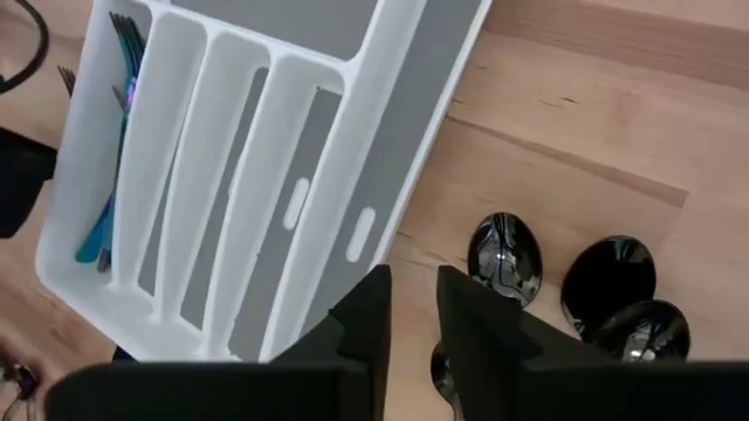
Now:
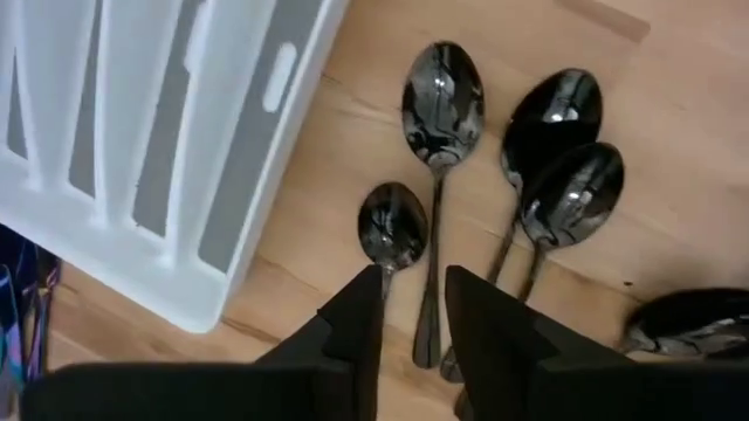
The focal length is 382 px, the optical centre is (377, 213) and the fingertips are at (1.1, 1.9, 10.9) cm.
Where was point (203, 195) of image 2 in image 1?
[295, 321]
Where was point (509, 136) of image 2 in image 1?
[568, 289]
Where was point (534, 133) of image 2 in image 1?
[591, 289]
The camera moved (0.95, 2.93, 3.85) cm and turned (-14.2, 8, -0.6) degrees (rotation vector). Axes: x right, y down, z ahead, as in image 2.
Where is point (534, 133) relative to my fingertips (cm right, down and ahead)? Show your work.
In image 1: (591, 289)
Lens distortion: small
With the camera's turn undone = (591, 289) rotated by (14.2, -8, 0.6) degrees = (522, 193)
Disparity in y = 193 - 133 = 60 px
Pixels from centre = 193 - 213 = -20 px
Depth = (focal length * move down - pixels from centre * move ahead) / disparity = (382 * 2.93 - (-20) * 3.85) / 60 = (1119.26 - (-77)) / 60 = 1196.26 / 60 = 19.9 cm
Right of the camera = (x - centre x) * depth / focal length = (534 - 377) * 19.9 / 382 = 8.2 cm
Down from the camera = (y - centre y) * depth / focal length = (133 - 213) * 19.9 / 382 = -4.2 cm
From the fingertips = (right, down, depth) - fingertips = (8.2, -4.2, 19.9) - (1.1, 1.9, 10.9) = (7.1, -6.1, 9.0) cm
Between the fingers? no
